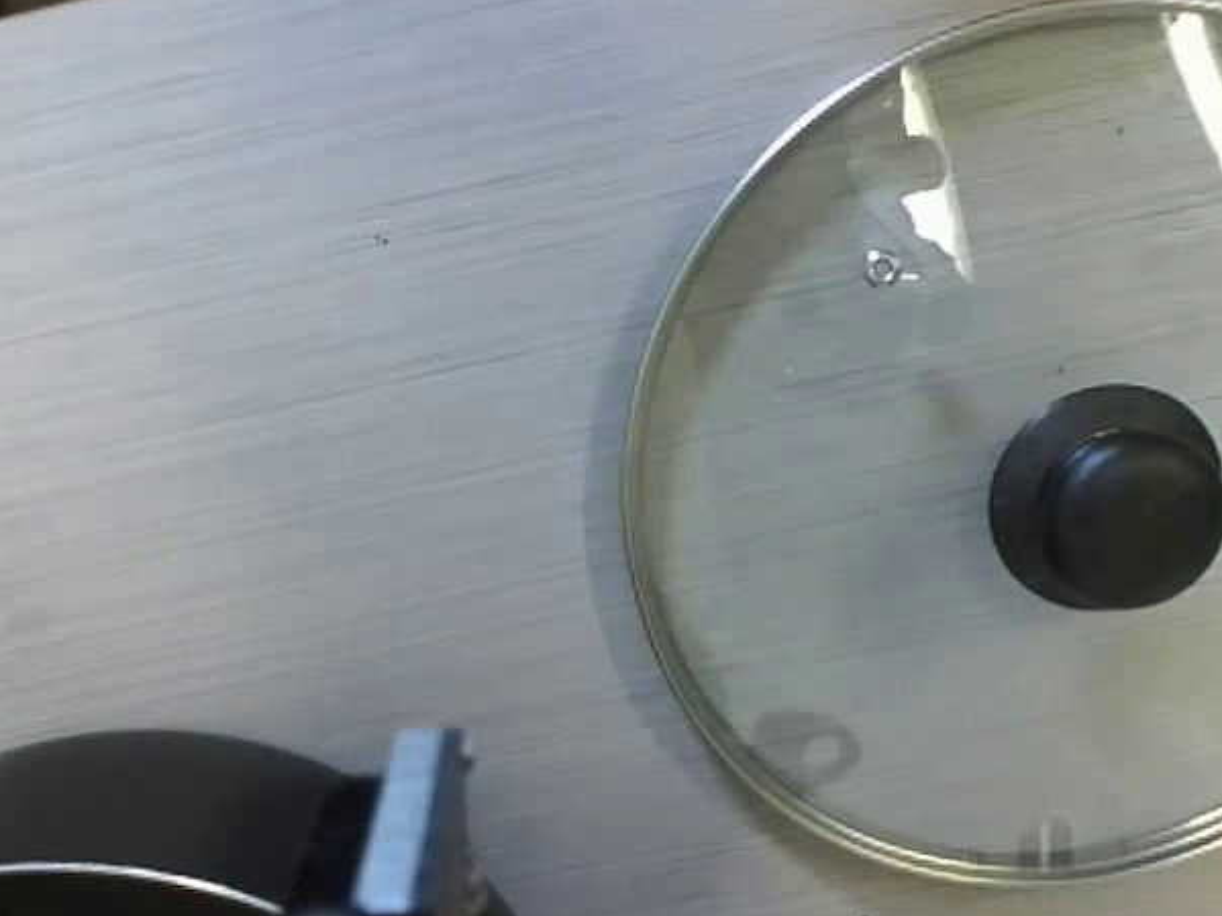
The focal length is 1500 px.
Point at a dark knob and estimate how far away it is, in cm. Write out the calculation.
Pixel: (1106, 504)
Endpoints: (1107, 386), (1107, 608)
Size in pixels = 608 - 386 = 222 px
Actual size: about 5.9 cm
Distance = focal length * actual size / size in pixels = 1500 * 5.9 / 222 = 39.9 cm
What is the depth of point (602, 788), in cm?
45.6
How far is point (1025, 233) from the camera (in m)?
0.402
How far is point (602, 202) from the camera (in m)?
0.398
